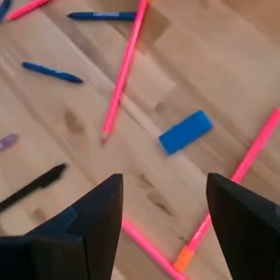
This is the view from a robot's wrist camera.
For the fingers to line up with the blue eraser at [186, 130], the hand should shift 3 cm to the right.
Looking down the gripper's axis, the fingertips are behind the blue eraser at [186, 130] by 13 cm.
